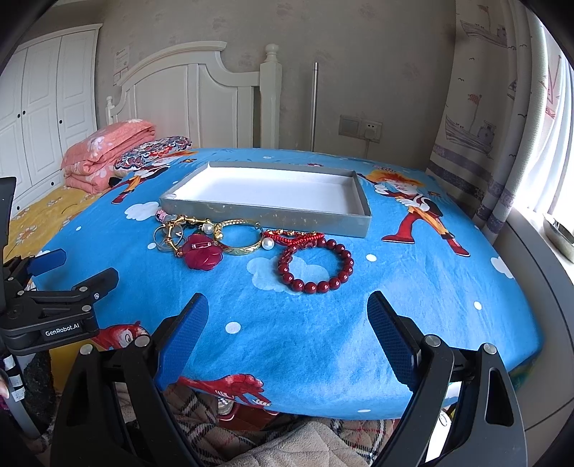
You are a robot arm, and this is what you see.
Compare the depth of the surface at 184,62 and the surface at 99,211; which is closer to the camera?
The surface at 99,211

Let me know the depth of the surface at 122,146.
About 87.3 cm

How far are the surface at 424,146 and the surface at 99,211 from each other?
About 105.1 cm

